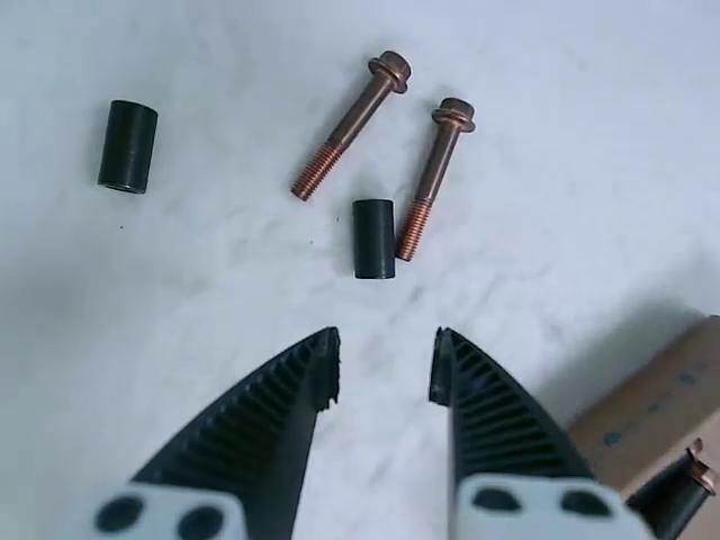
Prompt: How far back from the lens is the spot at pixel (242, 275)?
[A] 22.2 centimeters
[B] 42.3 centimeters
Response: [A]

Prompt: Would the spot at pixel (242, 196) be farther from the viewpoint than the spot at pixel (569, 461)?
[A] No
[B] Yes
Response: [B]

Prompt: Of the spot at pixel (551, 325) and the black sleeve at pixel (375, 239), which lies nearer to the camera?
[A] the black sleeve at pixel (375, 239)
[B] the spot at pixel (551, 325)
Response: [A]

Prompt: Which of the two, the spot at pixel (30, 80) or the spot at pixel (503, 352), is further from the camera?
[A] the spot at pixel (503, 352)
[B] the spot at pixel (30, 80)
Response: [A]

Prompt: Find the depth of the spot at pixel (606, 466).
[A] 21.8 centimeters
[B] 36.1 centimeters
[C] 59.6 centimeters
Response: [A]

